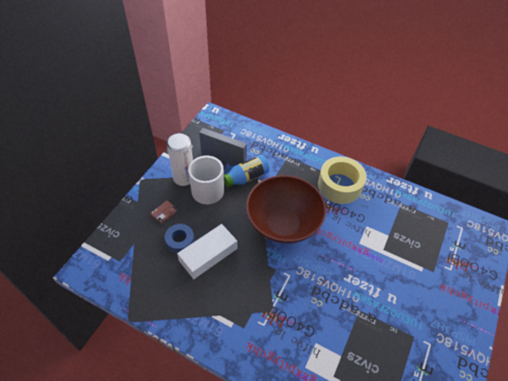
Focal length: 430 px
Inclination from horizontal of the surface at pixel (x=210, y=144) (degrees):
90°
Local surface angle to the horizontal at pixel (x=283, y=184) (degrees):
62°
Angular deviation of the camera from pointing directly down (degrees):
37°
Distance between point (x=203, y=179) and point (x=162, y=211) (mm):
131 millimeters
